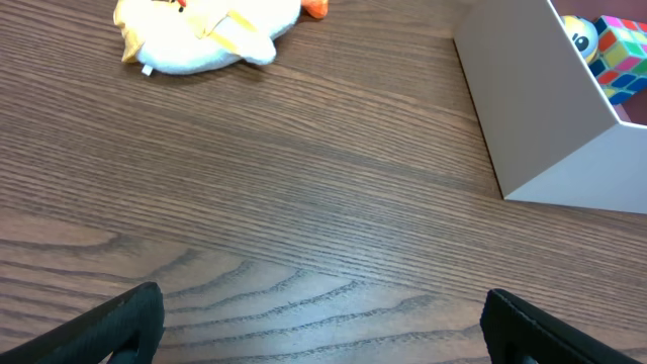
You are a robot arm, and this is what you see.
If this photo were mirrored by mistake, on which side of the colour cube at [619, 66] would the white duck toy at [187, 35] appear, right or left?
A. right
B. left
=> A
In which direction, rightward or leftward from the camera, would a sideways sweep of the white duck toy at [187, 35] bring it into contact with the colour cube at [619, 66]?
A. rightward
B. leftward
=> A
